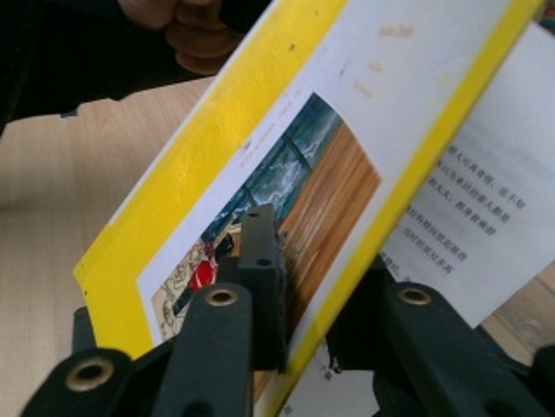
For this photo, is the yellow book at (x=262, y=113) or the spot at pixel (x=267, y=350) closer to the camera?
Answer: the spot at pixel (x=267, y=350)
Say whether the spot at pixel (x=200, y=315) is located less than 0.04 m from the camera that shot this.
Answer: no
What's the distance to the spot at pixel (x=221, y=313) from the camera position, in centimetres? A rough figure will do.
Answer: 6 cm
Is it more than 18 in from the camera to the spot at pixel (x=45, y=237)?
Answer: no
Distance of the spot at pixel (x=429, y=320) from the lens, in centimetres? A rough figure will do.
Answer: 6 cm
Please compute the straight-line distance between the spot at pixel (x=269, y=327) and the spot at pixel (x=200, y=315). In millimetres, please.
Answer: 17 mm
